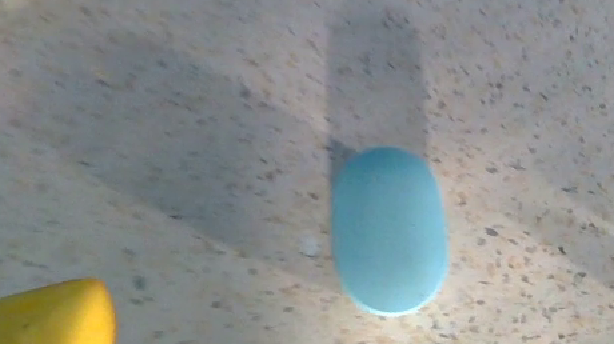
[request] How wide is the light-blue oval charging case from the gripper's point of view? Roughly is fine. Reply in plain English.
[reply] Roughly 4 cm.
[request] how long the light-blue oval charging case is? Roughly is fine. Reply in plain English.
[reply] Looks like 6 cm.
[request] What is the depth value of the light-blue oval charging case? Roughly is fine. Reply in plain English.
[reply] It's roughly 18 cm from the lens.
